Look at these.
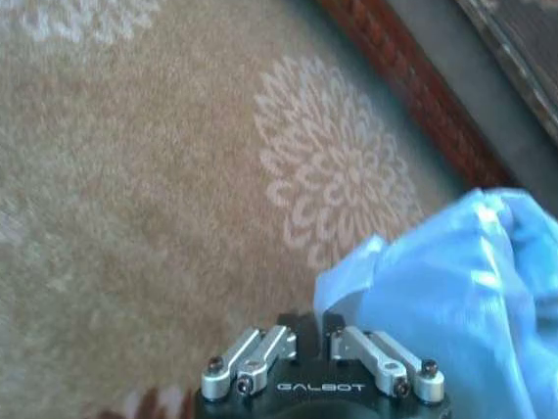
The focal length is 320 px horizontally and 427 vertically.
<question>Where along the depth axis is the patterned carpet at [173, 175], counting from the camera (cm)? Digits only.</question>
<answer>40.4</answer>
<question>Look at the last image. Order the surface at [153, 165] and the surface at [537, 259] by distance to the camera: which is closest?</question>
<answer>surface at [537, 259]</answer>
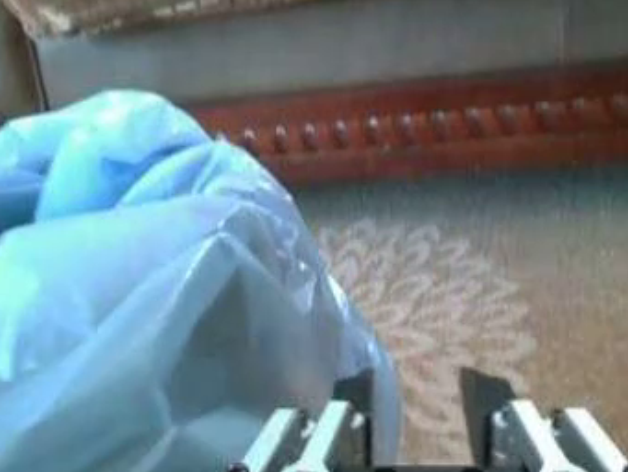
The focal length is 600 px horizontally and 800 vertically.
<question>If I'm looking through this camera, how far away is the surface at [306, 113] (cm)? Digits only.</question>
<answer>72.4</answer>
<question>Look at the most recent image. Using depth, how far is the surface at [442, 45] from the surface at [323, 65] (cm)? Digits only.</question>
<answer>14.3</answer>
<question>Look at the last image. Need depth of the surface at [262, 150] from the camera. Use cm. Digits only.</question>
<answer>75.3</answer>
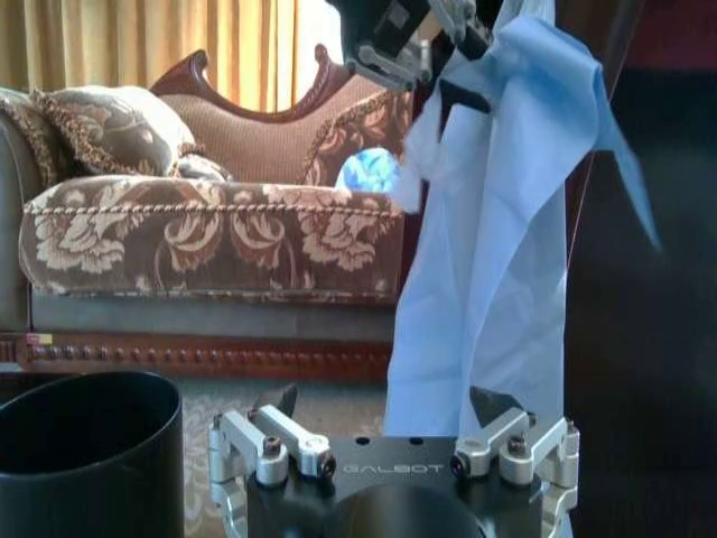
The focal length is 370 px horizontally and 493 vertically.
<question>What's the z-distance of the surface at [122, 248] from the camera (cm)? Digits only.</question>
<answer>85.2</answer>
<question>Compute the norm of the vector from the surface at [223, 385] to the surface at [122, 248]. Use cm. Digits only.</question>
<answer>43.3</answer>
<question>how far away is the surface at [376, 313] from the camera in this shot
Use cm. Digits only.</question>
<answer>104.9</answer>
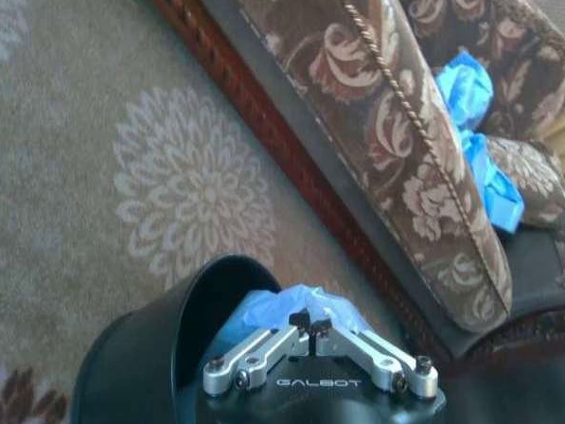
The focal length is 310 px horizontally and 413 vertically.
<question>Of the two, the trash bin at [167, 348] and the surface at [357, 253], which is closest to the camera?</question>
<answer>trash bin at [167, 348]</answer>
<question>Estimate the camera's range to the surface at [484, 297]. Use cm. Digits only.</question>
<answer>93.3</answer>
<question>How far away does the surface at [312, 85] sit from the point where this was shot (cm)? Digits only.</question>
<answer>63.7</answer>
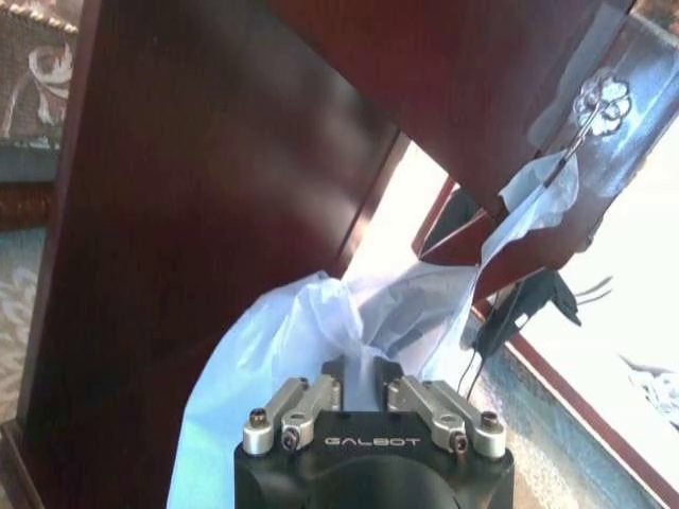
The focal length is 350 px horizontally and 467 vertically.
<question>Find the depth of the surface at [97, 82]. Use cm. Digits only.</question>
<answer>37.0</answer>
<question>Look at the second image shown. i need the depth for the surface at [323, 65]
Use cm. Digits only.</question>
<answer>70.7</answer>
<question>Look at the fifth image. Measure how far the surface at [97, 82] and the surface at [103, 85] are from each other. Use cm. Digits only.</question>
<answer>0.7</answer>
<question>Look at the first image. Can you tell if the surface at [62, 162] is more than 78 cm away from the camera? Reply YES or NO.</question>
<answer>NO</answer>
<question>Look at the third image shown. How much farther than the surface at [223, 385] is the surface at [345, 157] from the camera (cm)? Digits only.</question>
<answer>37.9</answer>
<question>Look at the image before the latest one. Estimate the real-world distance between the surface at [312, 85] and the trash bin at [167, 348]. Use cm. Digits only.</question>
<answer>47.2</answer>
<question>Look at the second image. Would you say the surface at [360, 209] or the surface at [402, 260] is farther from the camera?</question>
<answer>surface at [360, 209]</answer>
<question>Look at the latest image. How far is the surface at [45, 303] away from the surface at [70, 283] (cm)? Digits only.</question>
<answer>3.2</answer>
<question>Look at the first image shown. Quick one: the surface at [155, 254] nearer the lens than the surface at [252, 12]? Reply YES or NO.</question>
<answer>YES</answer>
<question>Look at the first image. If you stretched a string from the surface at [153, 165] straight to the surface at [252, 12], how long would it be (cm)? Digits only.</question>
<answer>34.6</answer>
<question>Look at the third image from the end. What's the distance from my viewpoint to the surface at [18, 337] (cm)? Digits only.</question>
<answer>91.3</answer>
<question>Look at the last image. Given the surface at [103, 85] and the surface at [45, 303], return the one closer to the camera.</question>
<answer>surface at [103, 85]</answer>
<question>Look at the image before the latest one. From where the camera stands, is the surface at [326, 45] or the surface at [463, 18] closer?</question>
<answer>surface at [326, 45]</answer>
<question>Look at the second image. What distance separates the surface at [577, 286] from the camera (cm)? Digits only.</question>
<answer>61.0</answer>
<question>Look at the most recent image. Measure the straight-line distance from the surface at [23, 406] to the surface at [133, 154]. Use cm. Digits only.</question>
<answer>33.0</answer>
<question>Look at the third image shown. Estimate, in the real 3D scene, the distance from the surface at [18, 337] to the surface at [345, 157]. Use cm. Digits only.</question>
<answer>111.1</answer>
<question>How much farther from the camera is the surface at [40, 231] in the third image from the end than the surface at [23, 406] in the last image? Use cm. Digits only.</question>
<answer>32.8</answer>
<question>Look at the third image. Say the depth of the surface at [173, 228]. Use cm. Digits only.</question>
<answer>86.9</answer>
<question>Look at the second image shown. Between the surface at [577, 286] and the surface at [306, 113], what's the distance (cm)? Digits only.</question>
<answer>34.5</answer>
